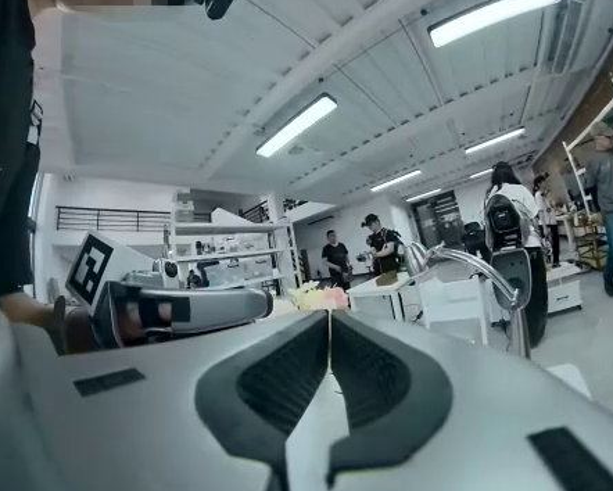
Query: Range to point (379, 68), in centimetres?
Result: 160 centimetres.
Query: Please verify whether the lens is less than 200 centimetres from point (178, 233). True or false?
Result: False.
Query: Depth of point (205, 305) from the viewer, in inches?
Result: 6 inches.
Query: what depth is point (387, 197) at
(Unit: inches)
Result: 173 inches.
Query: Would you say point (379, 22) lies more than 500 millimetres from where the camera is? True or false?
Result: True.
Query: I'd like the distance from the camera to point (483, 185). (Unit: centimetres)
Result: 368 centimetres.
